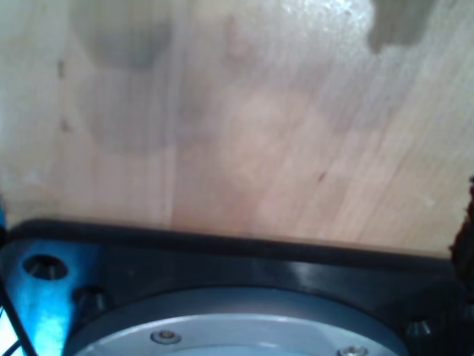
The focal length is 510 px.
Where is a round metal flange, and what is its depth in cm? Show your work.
Pixel: (233, 333)
Endpoints: (77, 334), (394, 334)
Size in pixels = 394 − 77 = 317 px
Real size ≈ 9.2 cm
Distance = focal length × real size / size in pixels = 510 × 9.2 / 317 = 14.8 cm
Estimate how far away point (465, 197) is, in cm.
12.4
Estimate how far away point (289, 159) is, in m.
0.117
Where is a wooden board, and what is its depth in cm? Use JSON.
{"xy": [291, 106], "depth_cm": 10.6}
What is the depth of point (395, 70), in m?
0.100
